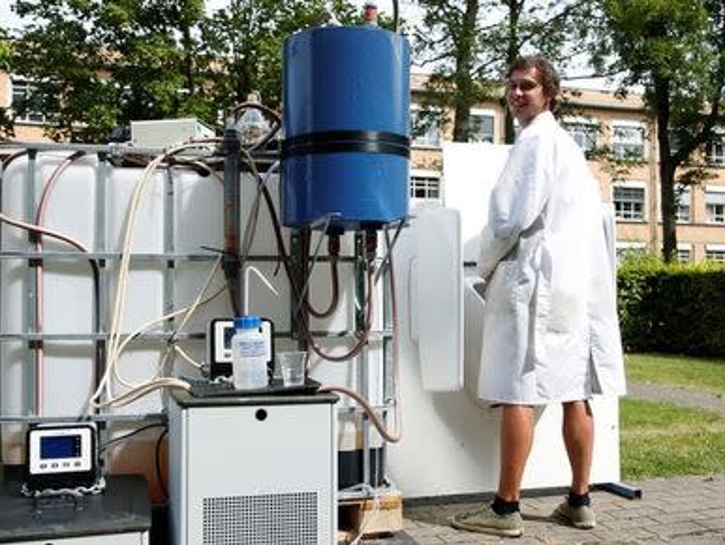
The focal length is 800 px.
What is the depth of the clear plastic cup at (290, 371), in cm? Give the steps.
Edge pixels: (292, 351), (292, 386)
Actual size ≈ 11.5 cm
Apparent size = 386 − 351 = 35 px
Distance = focal length × actual size ÷ apparent size = 800 × 11.5 ÷ 35 = 262.9 cm
